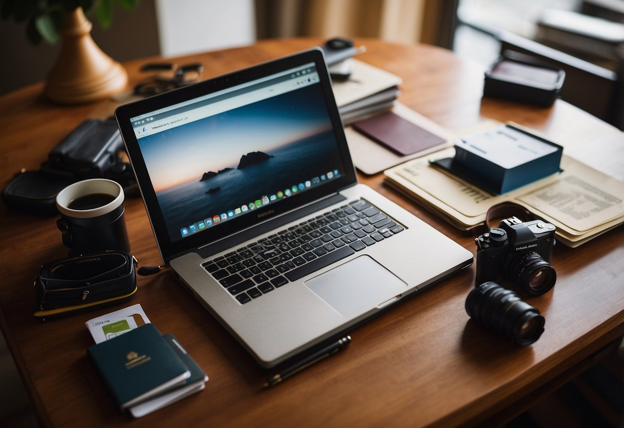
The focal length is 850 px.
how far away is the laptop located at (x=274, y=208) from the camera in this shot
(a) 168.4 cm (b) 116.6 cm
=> (b)
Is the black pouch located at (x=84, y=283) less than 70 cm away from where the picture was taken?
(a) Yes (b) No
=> (b)
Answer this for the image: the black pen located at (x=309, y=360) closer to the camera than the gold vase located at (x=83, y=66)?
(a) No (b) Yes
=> (b)
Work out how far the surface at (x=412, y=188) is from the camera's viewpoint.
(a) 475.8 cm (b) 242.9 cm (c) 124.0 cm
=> (c)
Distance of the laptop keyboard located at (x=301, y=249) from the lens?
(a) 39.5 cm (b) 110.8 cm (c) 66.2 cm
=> (b)
